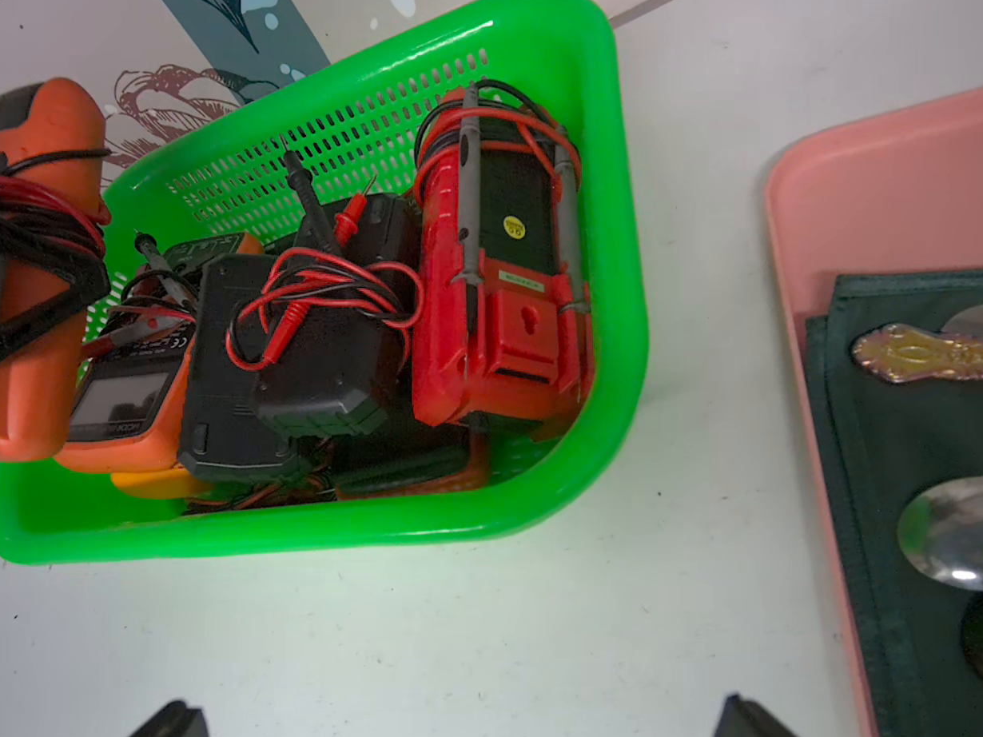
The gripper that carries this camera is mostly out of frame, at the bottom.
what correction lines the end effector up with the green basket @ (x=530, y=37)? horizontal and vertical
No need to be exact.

35 mm right, then 129 mm up.

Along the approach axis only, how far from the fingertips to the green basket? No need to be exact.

268 mm.

